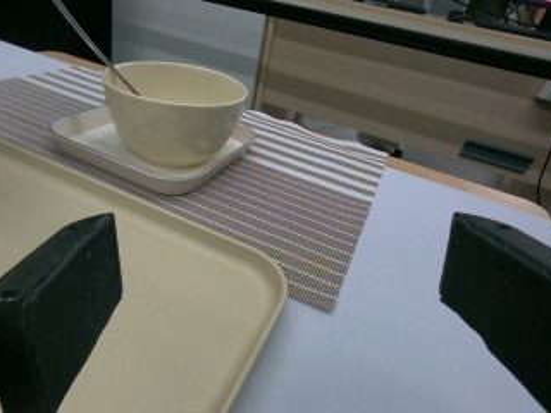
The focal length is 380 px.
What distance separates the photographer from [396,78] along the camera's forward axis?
1.328 m

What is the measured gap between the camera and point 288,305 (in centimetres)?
21.5

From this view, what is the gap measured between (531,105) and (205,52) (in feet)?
3.816

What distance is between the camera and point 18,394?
58 mm

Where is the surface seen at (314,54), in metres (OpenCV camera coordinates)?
(0.140, -0.564, 1.394)

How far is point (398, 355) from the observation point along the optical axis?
0.664ft

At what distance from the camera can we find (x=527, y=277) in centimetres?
7.3

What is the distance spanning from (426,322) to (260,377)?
11.1 centimetres

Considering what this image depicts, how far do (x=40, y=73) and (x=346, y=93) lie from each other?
113.6 centimetres

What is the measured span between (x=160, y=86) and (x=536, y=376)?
35.7cm

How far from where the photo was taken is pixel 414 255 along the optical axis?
0.285m

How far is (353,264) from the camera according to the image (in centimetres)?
26.1

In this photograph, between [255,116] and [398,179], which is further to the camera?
[255,116]

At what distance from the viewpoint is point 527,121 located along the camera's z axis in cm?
123.9

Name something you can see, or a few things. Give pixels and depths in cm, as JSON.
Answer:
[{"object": "placemat", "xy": [298, 207], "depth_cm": 31.0}, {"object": "bowl", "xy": [173, 110], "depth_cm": 26.5}, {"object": "tray", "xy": [157, 274], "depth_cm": 21.0}]

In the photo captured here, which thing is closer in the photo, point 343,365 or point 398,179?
point 343,365

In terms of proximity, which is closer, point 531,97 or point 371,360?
point 371,360

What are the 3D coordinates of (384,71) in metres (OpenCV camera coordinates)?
(0.378, -0.471, 1.330)
